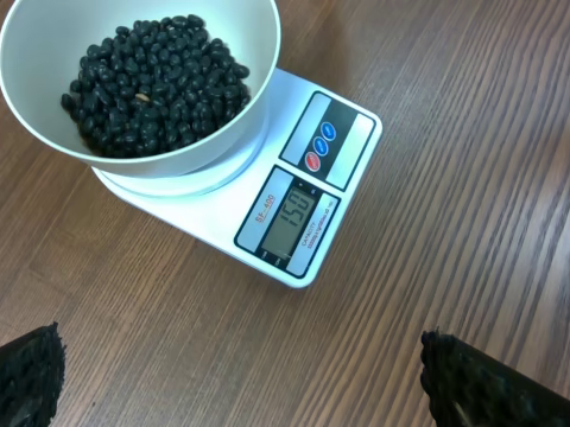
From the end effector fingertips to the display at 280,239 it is 18.1 cm.
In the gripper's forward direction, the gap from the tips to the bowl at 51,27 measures 21.5 cm.
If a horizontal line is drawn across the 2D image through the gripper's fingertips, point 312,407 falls below it.
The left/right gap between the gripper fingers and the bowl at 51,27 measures 13.4 cm left.
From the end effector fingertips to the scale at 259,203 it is 18.8 cm.
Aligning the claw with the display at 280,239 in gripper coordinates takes 2.1 cm right and 6.4 cm down.
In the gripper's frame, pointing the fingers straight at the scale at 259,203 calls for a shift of 0.6 cm right and 4.3 cm down.
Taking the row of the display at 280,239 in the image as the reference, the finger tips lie below it.
